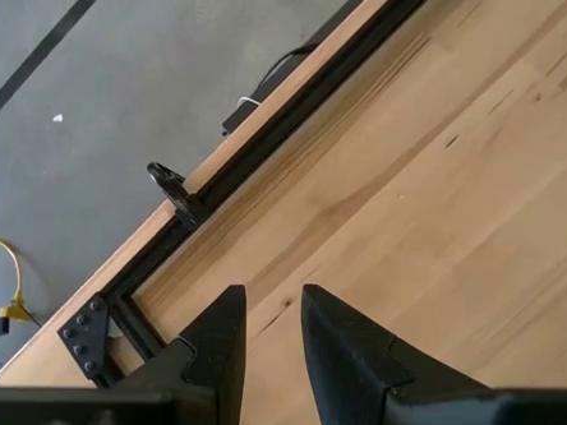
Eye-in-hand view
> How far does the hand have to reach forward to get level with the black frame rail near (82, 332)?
About 0.252m
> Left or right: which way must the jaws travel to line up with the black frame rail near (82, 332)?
Left
